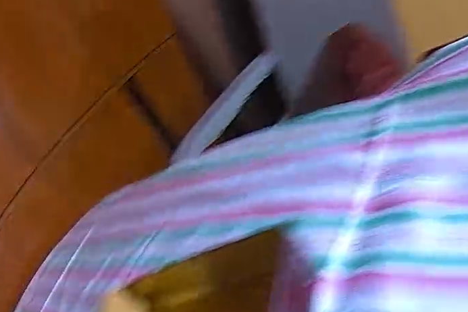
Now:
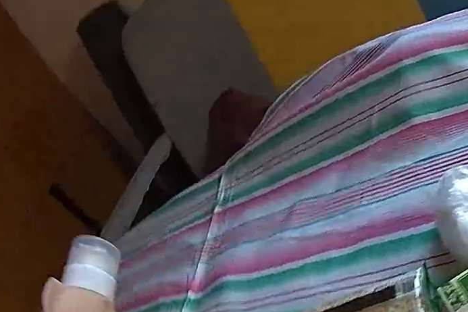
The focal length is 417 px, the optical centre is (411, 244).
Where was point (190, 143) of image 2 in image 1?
[295, 69]
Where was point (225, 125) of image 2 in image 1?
[342, 59]
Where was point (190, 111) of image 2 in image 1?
[302, 38]
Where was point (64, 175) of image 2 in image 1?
[142, 74]
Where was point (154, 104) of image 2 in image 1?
[263, 22]
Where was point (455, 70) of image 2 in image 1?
out of view
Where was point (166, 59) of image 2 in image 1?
out of view
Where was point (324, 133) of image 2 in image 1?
out of view
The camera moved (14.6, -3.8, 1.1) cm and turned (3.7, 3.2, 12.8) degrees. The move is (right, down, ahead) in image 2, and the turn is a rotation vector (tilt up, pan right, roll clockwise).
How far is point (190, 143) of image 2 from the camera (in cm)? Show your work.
Same point in image 1: (295, 69)
Lens distortion: too large to triangulate
Estimated depth ≈ 100.2 cm
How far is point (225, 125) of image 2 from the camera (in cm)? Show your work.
Same point in image 1: (342, 59)
Lens distortion: too large to triangulate
Estimated depth ≈ 87.4 cm
